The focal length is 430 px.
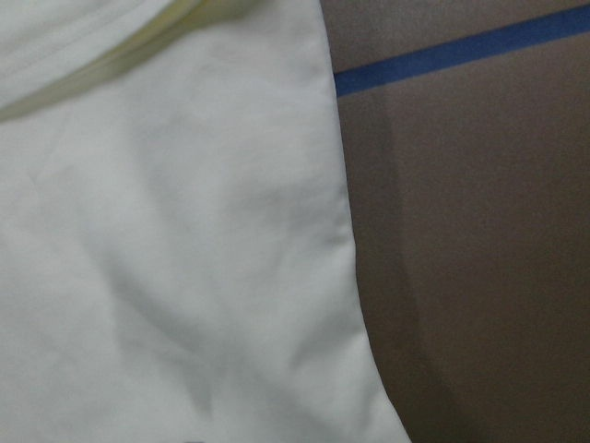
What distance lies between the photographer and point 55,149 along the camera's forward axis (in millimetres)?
205

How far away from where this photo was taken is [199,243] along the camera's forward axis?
0.594ft

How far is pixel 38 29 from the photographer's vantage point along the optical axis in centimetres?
20.2

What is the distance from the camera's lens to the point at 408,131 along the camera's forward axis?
17.1cm

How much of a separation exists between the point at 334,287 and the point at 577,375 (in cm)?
9.4

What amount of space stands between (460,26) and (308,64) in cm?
6.1

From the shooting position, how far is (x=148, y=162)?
7.50 inches

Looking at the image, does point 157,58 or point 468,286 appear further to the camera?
point 157,58

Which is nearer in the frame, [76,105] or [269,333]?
[269,333]

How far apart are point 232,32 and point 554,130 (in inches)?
5.27

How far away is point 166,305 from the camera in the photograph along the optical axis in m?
0.18

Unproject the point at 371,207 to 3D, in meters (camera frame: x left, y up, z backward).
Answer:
(-0.031, 0.005, -0.174)

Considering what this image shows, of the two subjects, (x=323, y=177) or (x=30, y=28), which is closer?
(x=323, y=177)

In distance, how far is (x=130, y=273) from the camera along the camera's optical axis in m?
0.19

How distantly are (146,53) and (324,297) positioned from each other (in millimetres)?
133

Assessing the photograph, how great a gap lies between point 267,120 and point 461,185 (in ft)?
0.27

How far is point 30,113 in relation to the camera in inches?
8.16

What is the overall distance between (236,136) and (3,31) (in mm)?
137

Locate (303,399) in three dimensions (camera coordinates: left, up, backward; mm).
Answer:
(-3, -72, -172)

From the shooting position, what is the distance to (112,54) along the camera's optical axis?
0.19 m

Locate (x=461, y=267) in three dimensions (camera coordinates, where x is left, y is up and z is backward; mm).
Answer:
(-64, -18, -165)
